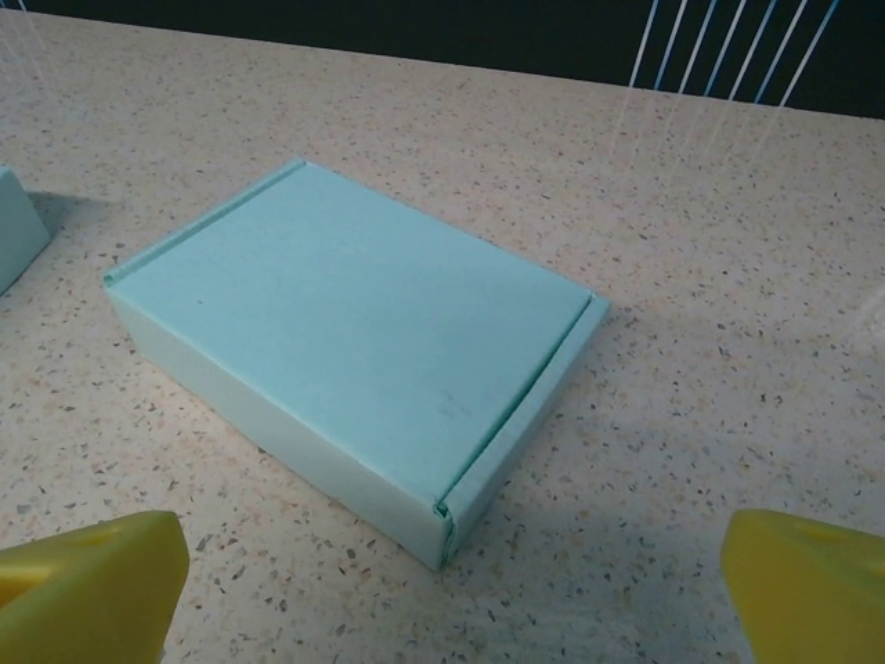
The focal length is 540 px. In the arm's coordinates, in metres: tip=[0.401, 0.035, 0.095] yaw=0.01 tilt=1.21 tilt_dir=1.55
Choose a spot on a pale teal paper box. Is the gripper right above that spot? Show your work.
Pale teal paper box: at (353, 325)
Where the gripper would land: (433, 656)
Error right in the picture ≈ -0.030 m
Error up in the picture ≈ 0.087 m
Picture right, in the arm's axes = (cos(yaw), sin(yaw)) = (cos(0.01), sin(0.01)) = (1.000, 0.010)
Picture up, in the arm's axes = (-sin(yaw), cos(yaw)) = (-0.010, 1.000)
Move = error right · picture right + error up · picture up = -0.030 · (1.000, 0.010) + 0.087 · (-0.010, 1.000) = (-0.031, 0.087) m
Goal = tip + move = (0.401, 0.035) + (-0.031, 0.087) = (0.370, 0.122) m
Distance to move = √((-0.031)² + 0.087²) = 0.092 m
Lined up (within 0.02 m)? 0.092 ≥ 0.02, so no
